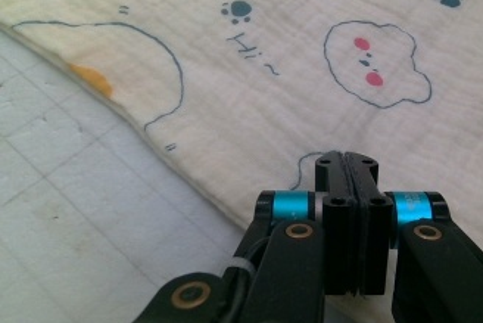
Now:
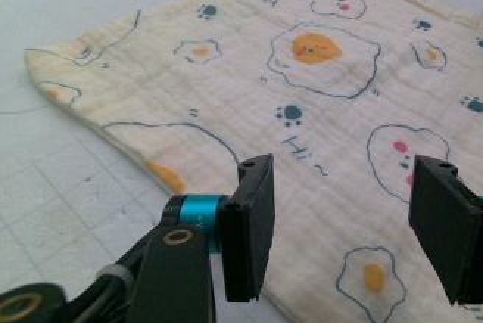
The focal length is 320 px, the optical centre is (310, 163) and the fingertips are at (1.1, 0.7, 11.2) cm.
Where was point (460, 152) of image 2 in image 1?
[427, 50]
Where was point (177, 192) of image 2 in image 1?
[106, 96]
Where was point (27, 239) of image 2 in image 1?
out of view
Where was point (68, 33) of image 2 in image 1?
out of view
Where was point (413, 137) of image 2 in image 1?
[376, 34]
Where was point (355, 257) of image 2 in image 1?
[309, 163]
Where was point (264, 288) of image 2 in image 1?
[203, 187]
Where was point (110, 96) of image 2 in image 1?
out of view
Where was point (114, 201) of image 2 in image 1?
[32, 107]
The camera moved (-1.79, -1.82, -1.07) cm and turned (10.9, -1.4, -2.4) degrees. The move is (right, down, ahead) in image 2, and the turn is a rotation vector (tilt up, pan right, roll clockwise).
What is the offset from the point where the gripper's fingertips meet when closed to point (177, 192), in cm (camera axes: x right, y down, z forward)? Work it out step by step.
Same point in image 1: (106, 96)
Lens distortion: small
With the camera's turn undone = (106, 96) rotated by (-10.9, 1.4, 2.4) degrees = (123, 150)
Parallax in x = 123 - 177 = -54 px
Pixels from centre = 123 - 310 = -187 px
Depth = (focal length * move right - pixels from centre * move ahead) / parallax = (320 * (-1.79) - (-187) * (-1.07)) / (-54) = (-572.8 - 200.09) / (-54) = -772.89 / (-54) = 14.3 cm
Right of the camera = (x - centre x) * depth / focal length = (177 - 310) * 14.3 / 320 = -5.9 cm
Down from the camera = (y - centre y) * depth / focal length = (192 - 163) * 14.3 / 320 = 1.3 cm
From the fingertips = (right, down, depth) - fingertips = (-5.9, 1.3, 14.3) - (1.1, 0.7, 11.2) = (-7.0, 0.6, 3.1) cm
If I closed now, would that point be between the fingertips? no
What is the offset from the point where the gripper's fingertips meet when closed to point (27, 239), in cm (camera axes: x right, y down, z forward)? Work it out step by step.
Same point in image 1: out of view, so can't triangulate
Depth ≈ 12.0 cm
Right of the camera ≈ -10.8 cm
Down from the camera ≈ 2.9 cm
From the fingertips = (right, down, depth) - fingertips = (-10.8, 2.9, 12.0) - (1.1, 0.7, 11.2) = (-11.9, 2.2, 0.8) cm
If I closed now, would that point be between the fingertips? no
